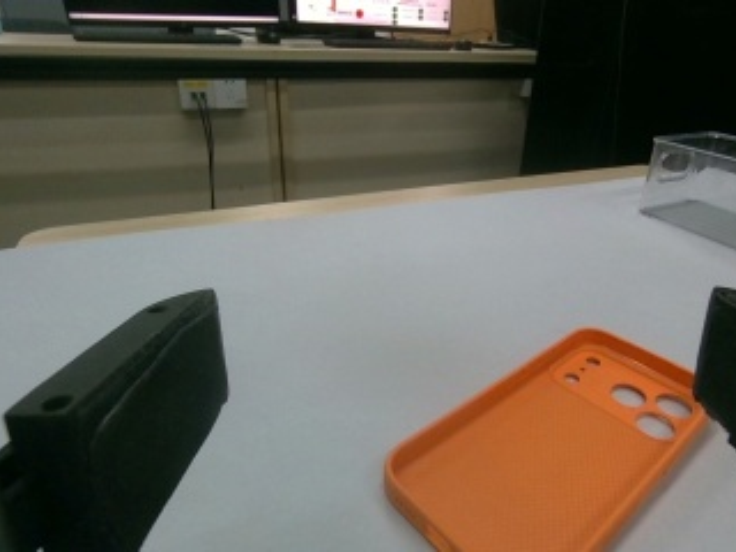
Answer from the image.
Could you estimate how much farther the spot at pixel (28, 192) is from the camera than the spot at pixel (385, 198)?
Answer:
Around 73.3cm deeper.
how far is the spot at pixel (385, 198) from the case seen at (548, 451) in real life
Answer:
approx 39.4cm
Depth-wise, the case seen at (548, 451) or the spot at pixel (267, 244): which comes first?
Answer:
The case seen at (548, 451) is nearer the lens.
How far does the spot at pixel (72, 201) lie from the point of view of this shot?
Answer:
133.9cm, roughly.
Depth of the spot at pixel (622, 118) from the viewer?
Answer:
Maybe 133.0cm.
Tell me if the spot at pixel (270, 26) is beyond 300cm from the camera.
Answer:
Nope.
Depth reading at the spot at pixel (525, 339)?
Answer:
I'd estimate 27.7cm.
